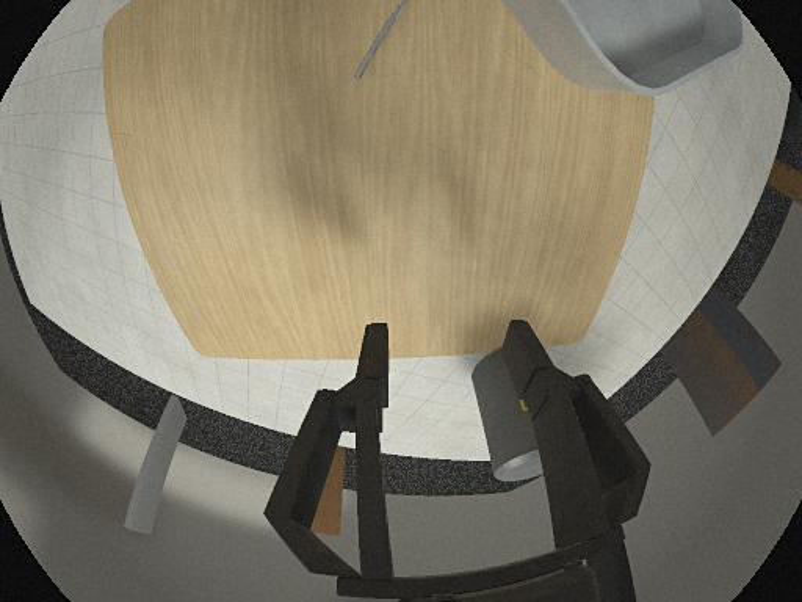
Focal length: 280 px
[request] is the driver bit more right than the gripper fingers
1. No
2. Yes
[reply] 1
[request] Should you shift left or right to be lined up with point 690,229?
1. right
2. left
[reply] 1
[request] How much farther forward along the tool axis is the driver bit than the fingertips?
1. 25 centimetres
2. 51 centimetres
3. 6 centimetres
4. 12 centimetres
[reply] 3
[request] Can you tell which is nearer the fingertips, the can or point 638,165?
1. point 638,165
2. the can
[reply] 2
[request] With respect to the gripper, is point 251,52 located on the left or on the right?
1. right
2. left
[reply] 2
